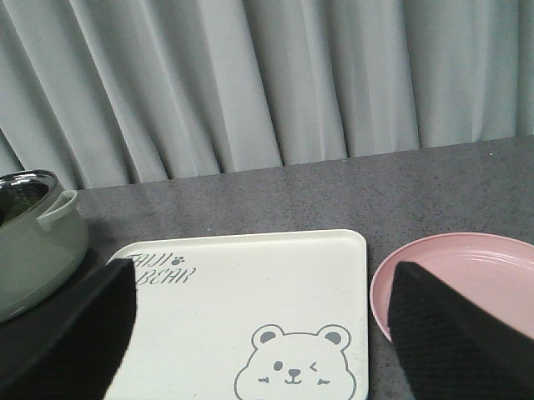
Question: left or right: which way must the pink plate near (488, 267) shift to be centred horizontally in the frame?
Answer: left

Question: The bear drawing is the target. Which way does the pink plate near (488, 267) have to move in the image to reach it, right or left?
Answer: left

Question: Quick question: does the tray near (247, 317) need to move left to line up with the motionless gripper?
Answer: no

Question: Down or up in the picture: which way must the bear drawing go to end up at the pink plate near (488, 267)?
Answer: up

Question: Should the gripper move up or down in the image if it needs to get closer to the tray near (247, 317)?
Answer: down

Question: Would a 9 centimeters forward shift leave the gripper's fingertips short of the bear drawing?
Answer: yes

